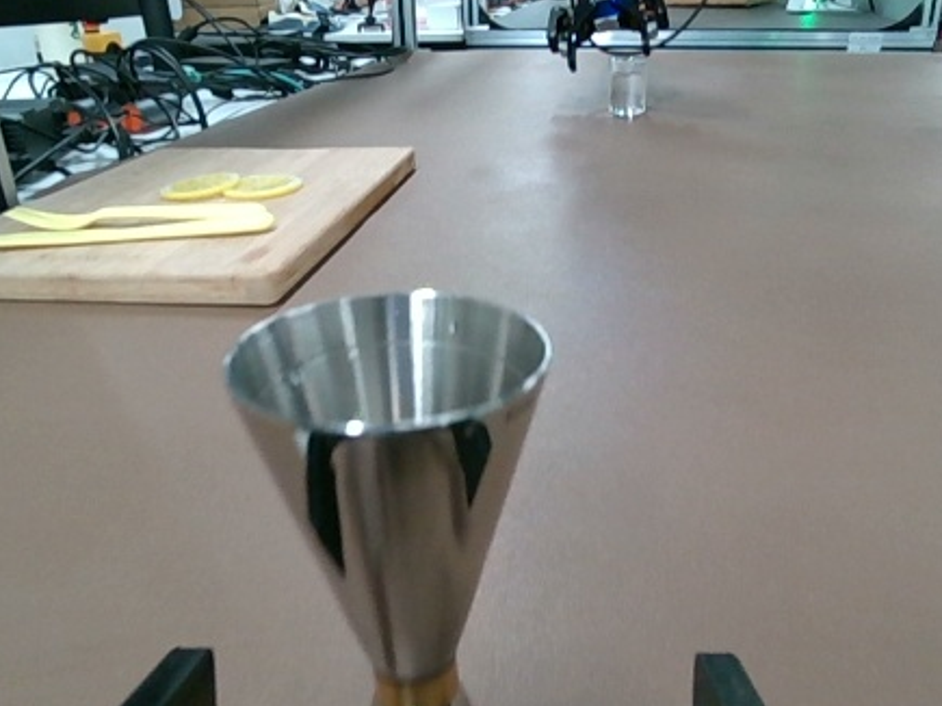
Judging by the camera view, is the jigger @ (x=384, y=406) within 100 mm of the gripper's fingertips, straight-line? yes
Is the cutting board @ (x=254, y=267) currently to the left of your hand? yes
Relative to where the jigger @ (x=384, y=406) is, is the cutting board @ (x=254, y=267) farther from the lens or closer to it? farther
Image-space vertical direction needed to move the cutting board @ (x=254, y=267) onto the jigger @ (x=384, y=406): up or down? down
